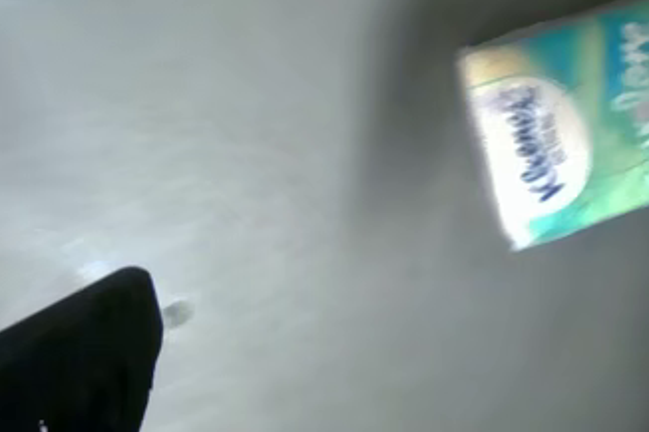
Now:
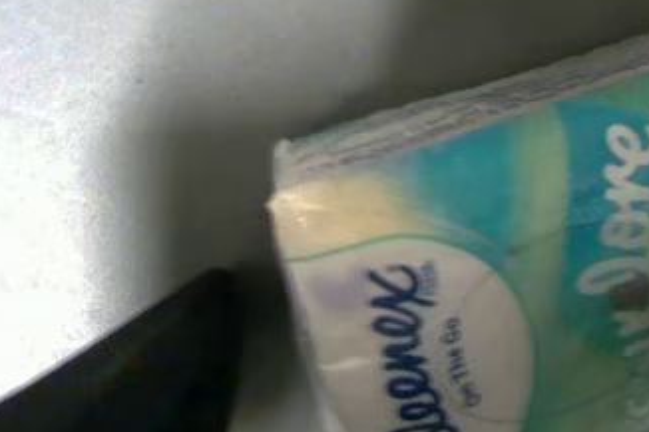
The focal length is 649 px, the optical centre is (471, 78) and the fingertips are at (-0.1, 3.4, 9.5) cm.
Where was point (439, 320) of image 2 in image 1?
[541, 117]
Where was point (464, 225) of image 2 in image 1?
[551, 72]
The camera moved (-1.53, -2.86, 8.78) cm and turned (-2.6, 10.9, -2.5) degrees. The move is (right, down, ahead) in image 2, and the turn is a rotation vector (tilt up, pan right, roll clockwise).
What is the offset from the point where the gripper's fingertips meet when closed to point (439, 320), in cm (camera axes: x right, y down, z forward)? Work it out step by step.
In image 1: (541, 117)
Lens distortion: small
Without the rotation = (541, 117) rotated by (2.6, -10.9, 2.5) degrees = (416, 88)
Shift in y = 88 - 320 = -232 px
Pixels from centre = 88 - 78 = 10 px
Depth = (focal length * move down - pixels from centre * move ahead) / shift = (649 * (-2.86) - 10 * 8.78) / (-232) = (-1856.14 - 87.8) / (-232) = -1943.94 / (-232) = 8.4 cm
Right of the camera = (x - centre x) * depth / focal length = (439 - 471) * 8.4 / 649 = -0.4 cm
Down from the camera = (y - centre y) * depth / focal length = (320 - 78) * 8.4 / 649 = 3.1 cm
From the fingertips = (right, down, depth) - fingertips = (-0.4, 3.1, 8.4) - (-0.1, 3.4, 9.5) = (-0.3, -0.3, -1.1) cm
Would closing now pinch that exact spot? yes
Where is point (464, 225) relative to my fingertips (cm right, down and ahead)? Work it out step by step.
In image 1: (551, 72)
Lens distortion: small
Without the rotation = (551, 72) rotated by (2.6, -10.9, 2.5) degrees = (428, 43)
Shift in y = 43 - 225 = -182 px
Pixels from centre = 43 - 78 = -35 px
Depth = (focal length * move down - pixels from centre * move ahead) / shift = (649 * (-2.86) - (-35) * 8.78) / (-182) = (-1856.14 - (-307.3)) / (-182) = -1548.84 / (-182) = 8.5 cm
Right of the camera = (x - centre x) * depth / focal length = (464 - 471) * 8.5 / 649 = -0.1 cm
Down from the camera = (y - centre y) * depth / focal length = (225 - 78) * 8.5 / 649 = 1.9 cm
From the fingertips = (right, down, depth) - fingertips = (-0.1, 1.9, 8.5) - (-0.1, 3.4, 9.5) = (0.0, -1.5, -1.0) cm
Would closing now pinch that exact spot? maybe
